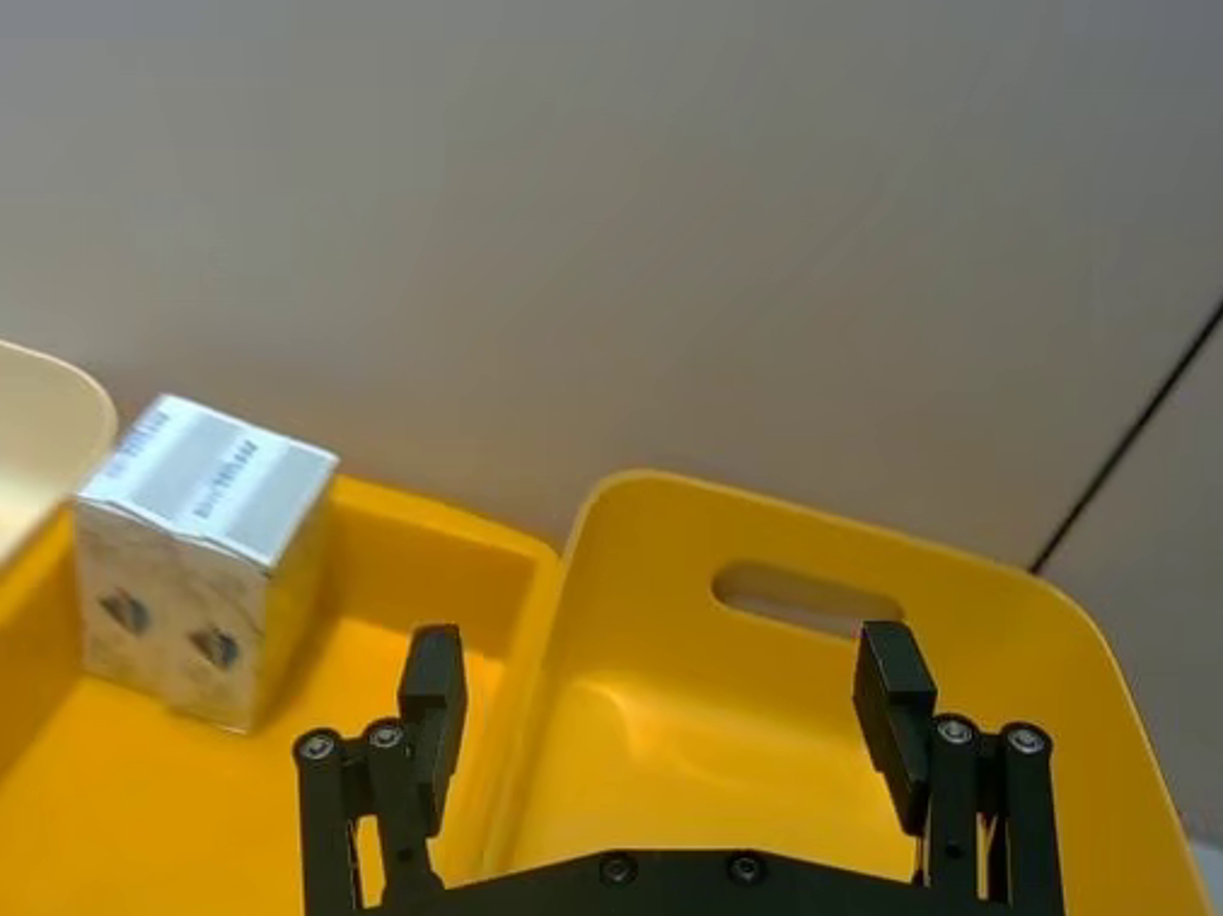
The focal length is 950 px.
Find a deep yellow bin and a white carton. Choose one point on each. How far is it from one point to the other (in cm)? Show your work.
Deep yellow bin: at (64, 861), depth ~ 31.5 cm
White carton: at (199, 523), depth ~ 30.8 cm
Offset across the image ~ 12.4 cm
Depth offset = 31.5 - 30.8 = 0.7 cm
Straight-line distance = sqrt(offset across the image**2 + depth offset**2) = sqrt(12.4**2 + 0.7**2) = 12.4 cm
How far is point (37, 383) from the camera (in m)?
0.393
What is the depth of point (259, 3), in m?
0.288
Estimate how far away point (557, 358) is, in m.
0.347
